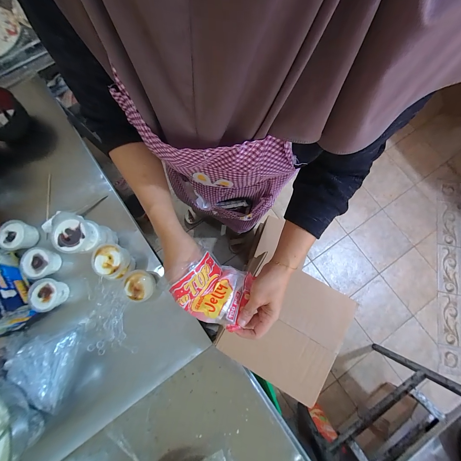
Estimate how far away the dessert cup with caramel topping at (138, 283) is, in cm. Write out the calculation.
Endpoints: (124, 285), (156, 285)
Physical span ~ 8.0 cm
Apparent span = 156 - 124 = 32 px
Focal length ~ 210 px
Distance = focal length * physical span / apparent span = 210 * 8.0 / 32 = 52.5 cm
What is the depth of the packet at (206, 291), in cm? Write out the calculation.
Endpoints: (169, 290), (237, 326)
Physical span ~ 13.2 cm
Apparent span = sqrt((237 - 169)**2 + (326 - 290)**2) = 77 px
Distance = focal length * physical span / apparent span = 210 * 13.2 / 77 = 36.0 cm
